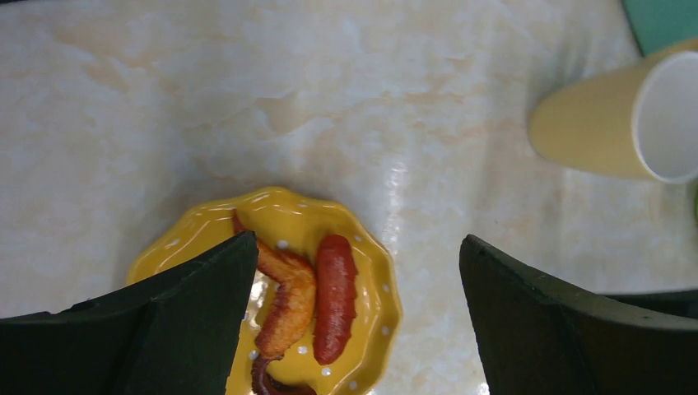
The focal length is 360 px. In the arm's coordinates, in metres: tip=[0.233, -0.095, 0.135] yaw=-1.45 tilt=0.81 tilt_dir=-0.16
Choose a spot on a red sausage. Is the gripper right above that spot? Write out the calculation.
Red sausage: pixel (336, 296)
Going straight down, the gripper lands at: (313, 210)
Gap right in the picture ~ 0.013 m
Gap up in the picture ~ -0.059 m
Picture right, in the arm's axes = (cos(yaw), sin(yaw)) = (cos(-1.45), sin(-1.45)) = (0.121, -0.993)
Picture up, in the arm's axes = (-sin(yaw), cos(yaw)) = (0.993, 0.121)
Move = gap right * picture right + gap up * picture up = 0.013 * (0.121, -0.993) + (-0.059) * (0.993, 0.121) = (-0.057, -0.020) m
Target = tip + move = (0.233, -0.095) + (-0.057, -0.020) = (0.176, -0.115) m
Distance to move = sqrt((-0.057)**2 + (-0.020)**2) = 0.060 m
Lined up (within 0.02 m)? 0.060 >= 0.02, so no
